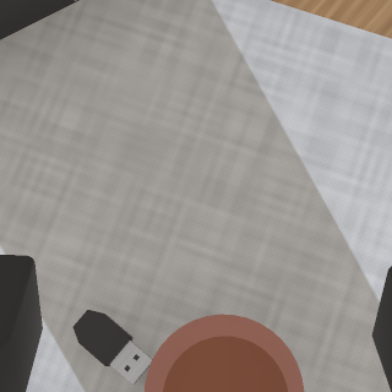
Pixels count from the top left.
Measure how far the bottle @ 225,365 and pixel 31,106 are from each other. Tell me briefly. Best guess: 171 millimetres.
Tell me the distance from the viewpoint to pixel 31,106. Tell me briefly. 289 millimetres or so.
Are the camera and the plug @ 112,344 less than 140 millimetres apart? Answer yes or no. no
